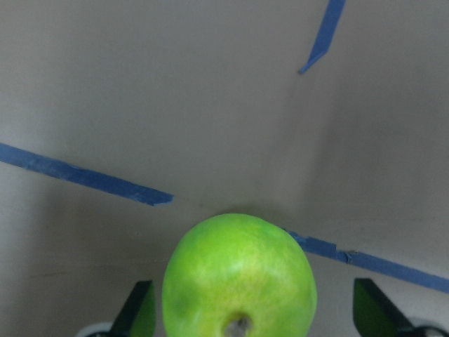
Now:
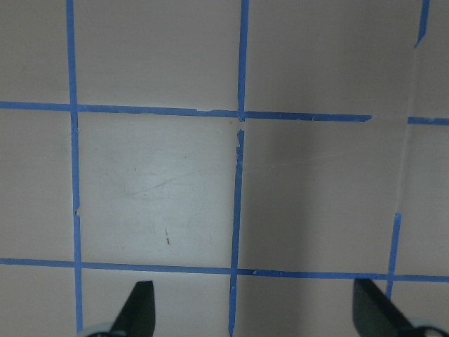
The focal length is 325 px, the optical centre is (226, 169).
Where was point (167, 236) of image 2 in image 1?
hidden
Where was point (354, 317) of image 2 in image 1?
on the gripper
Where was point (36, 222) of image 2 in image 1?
out of view
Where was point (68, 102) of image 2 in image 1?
out of view
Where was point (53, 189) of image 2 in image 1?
out of view
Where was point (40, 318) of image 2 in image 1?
out of view
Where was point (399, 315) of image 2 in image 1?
on the gripper
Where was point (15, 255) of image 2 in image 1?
out of view
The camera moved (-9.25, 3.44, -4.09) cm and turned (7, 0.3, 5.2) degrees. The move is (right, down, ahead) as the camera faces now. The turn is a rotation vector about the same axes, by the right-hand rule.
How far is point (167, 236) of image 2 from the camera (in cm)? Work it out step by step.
In image 1: hidden, so can't triangulate
Estimated depth ≈ 49.3 cm
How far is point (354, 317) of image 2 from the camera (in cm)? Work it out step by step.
In image 1: it moves with the camera, so can't triangulate
Estimated depth ≈ 14.4 cm
